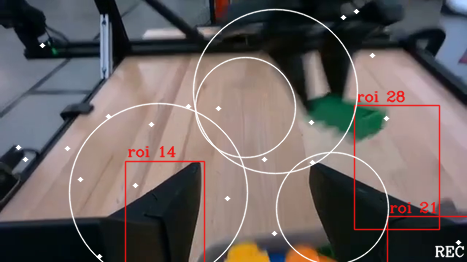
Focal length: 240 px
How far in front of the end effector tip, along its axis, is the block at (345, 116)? 122 millimeters
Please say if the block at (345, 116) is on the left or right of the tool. right
